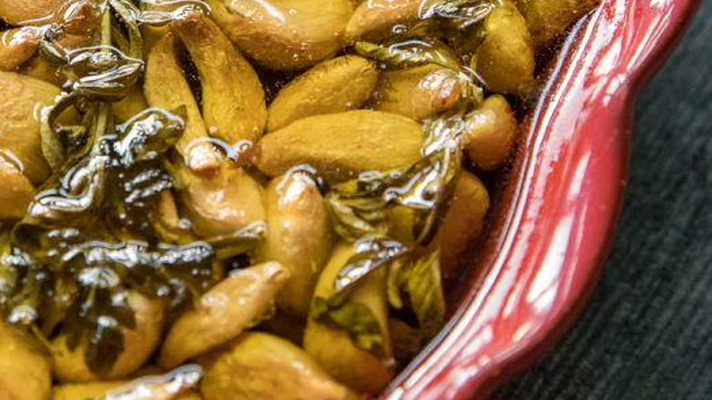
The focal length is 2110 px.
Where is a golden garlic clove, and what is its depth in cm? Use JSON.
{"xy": [342, 144], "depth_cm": 35.4}
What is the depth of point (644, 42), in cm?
34.7
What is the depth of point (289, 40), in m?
0.361
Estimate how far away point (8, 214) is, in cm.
35.3
